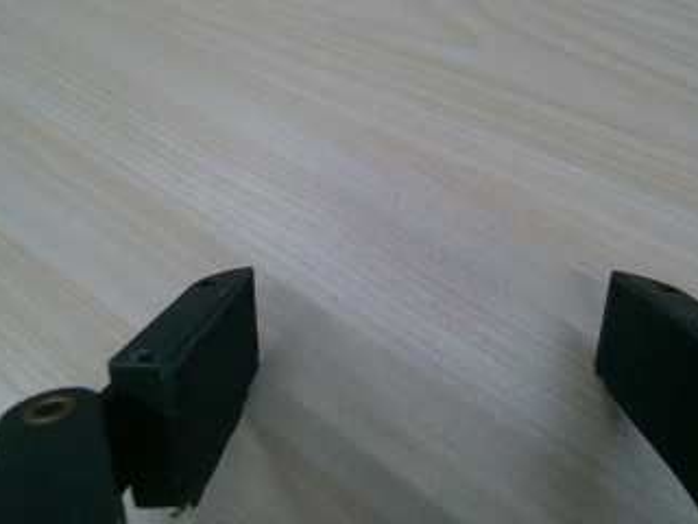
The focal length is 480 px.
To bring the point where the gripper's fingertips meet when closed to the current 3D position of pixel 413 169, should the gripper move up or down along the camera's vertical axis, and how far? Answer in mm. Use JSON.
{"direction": "up", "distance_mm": 32}

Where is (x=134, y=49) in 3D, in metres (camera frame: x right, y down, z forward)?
(-0.070, -0.070, 0.160)

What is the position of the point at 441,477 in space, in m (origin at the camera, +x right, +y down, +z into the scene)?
(0.018, 0.042, 0.092)

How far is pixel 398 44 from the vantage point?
0.155 meters

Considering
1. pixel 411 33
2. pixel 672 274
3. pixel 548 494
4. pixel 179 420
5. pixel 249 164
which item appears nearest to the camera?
pixel 179 420

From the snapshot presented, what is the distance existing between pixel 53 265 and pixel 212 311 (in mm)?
70

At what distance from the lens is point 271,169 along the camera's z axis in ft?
0.433

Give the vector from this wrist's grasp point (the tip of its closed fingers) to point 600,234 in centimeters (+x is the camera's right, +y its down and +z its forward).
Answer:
(4.8, -1.3, 0.5)

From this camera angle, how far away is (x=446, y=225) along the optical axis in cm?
12.0

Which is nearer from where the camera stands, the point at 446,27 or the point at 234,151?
the point at 234,151

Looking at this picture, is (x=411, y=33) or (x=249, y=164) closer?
(x=249, y=164)

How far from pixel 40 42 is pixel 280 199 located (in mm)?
108

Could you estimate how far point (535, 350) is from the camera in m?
0.103

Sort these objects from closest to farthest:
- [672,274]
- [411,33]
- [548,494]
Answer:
[548,494] → [672,274] → [411,33]

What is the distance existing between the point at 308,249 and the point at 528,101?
8.1cm

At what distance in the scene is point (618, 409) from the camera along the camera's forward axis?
9.6 cm

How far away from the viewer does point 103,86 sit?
152mm

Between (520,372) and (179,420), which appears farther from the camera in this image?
(520,372)

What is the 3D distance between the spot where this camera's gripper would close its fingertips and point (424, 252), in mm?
10

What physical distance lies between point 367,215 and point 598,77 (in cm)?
8.9

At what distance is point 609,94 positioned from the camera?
0.456ft

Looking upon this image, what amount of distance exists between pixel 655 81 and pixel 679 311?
0.108m

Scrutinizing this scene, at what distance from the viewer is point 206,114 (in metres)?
0.143

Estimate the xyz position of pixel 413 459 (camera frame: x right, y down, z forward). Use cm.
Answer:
(1.3, 4.0, 9.4)

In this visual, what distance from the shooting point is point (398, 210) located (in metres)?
0.123

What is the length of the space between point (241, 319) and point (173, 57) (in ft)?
0.372

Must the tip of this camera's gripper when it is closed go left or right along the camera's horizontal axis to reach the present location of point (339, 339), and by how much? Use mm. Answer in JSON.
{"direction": "left", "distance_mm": 19}
